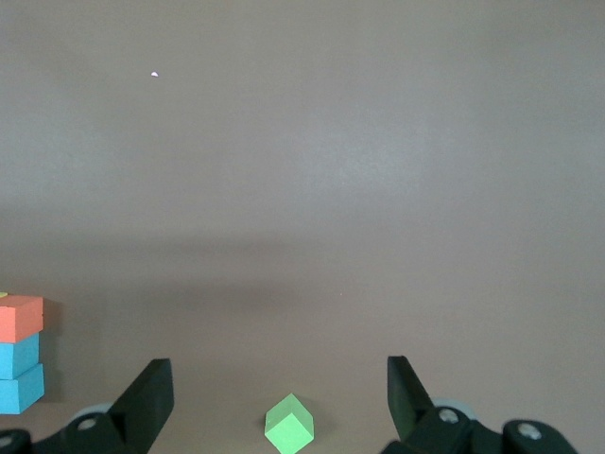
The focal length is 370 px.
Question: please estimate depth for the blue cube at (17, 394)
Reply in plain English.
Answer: Somewhere near 23.2 inches.

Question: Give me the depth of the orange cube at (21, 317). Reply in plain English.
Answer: That's 23.2 inches.

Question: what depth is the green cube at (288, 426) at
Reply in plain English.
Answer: It's 23.5 inches away.

